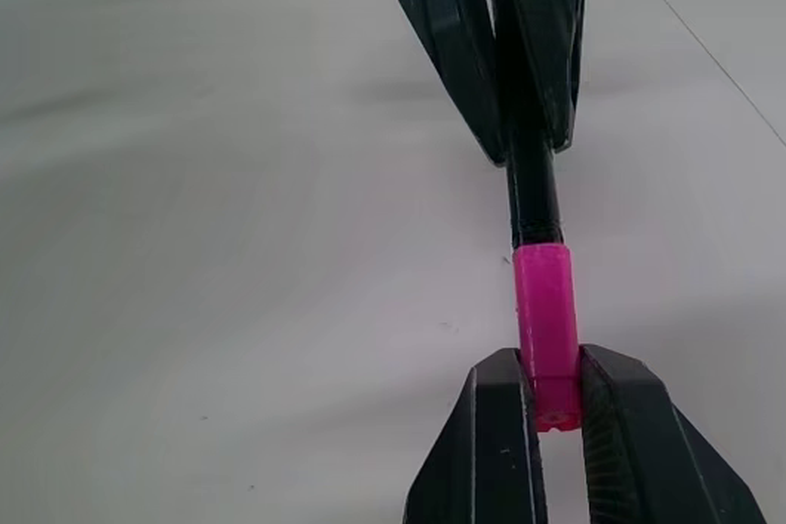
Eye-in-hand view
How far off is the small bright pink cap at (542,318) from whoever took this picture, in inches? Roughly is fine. 4 in
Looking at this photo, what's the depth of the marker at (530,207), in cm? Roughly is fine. 11 cm
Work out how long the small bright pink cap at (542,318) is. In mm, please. 32 mm
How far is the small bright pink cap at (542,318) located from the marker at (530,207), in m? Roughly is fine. 0.02 m
